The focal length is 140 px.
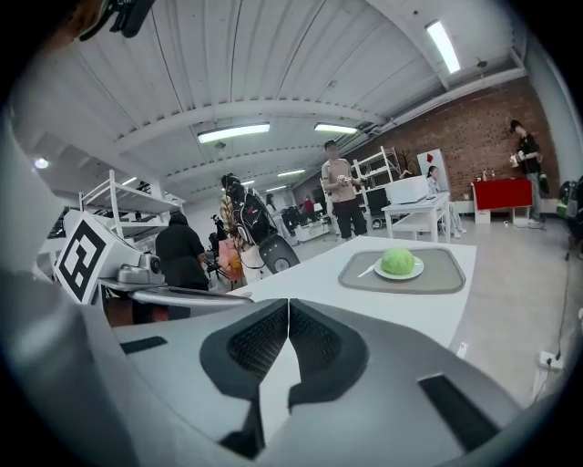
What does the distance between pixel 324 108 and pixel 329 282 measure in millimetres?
3071

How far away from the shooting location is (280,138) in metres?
3.12

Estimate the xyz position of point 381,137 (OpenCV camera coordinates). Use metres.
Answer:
(2.588, -2.677, 3.091)

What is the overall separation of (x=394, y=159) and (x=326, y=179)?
2668 millimetres

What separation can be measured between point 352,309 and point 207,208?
5.82 m

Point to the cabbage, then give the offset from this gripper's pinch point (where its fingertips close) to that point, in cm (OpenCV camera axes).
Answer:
(397, 261), offset (30.2, 3.2, 21.5)

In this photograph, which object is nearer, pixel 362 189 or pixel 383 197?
pixel 383 197

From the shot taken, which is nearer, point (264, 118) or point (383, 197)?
point (264, 118)

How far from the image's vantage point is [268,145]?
3326 mm

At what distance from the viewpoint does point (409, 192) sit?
1116 millimetres

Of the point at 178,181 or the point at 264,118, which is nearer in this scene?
the point at 264,118

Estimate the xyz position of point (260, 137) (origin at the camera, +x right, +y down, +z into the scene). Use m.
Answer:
(-0.702, -2.179, 2.828)

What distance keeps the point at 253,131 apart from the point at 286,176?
339.9cm

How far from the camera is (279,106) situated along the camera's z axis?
1.78 meters

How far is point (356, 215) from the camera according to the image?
2.07 m

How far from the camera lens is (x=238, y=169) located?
4155 mm

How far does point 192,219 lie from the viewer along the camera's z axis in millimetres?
4753

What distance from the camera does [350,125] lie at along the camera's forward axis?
9.932 ft
